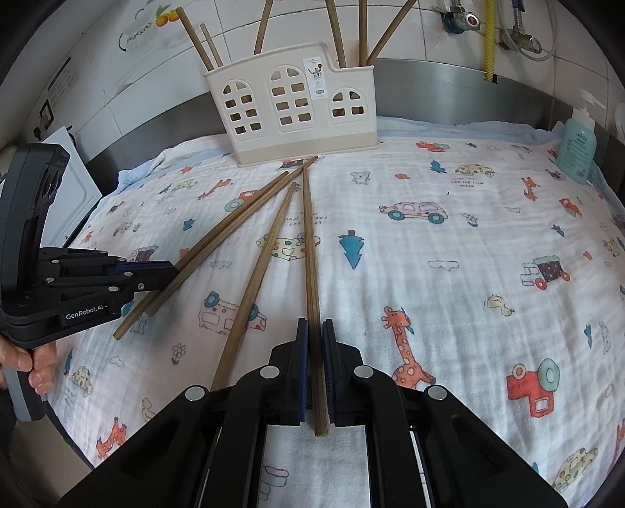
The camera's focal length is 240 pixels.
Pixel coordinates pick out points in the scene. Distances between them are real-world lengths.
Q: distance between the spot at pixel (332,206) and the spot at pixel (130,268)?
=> 17.0 cm
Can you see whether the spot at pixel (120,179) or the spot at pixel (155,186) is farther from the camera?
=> the spot at pixel (120,179)
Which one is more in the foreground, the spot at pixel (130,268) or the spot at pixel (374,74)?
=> the spot at pixel (130,268)
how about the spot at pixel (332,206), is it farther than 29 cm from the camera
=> no
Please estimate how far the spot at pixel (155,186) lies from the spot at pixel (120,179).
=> 21.4 cm
